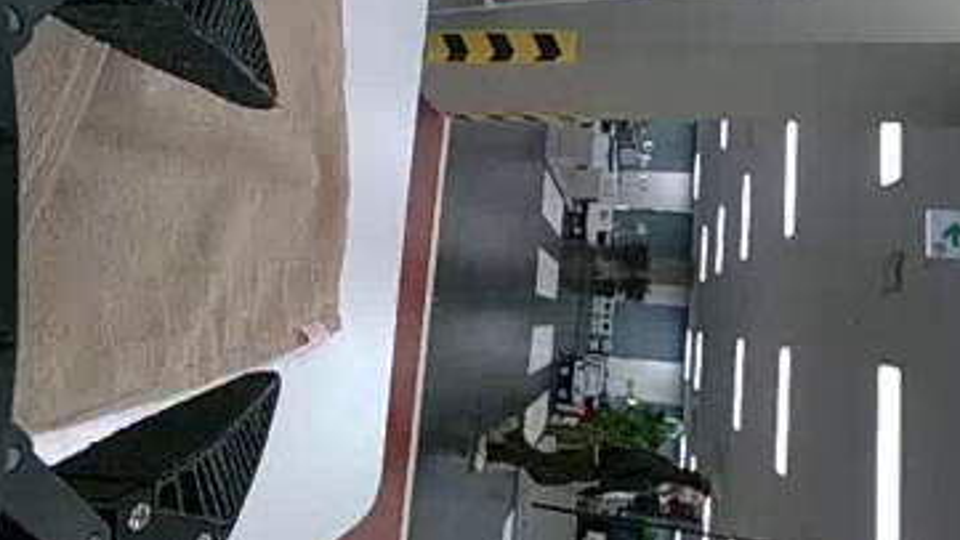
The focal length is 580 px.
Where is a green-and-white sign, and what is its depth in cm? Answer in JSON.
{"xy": [956, 227], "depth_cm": 267.1}
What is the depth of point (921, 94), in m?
2.31
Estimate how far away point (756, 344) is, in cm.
731.9
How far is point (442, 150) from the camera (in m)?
3.26
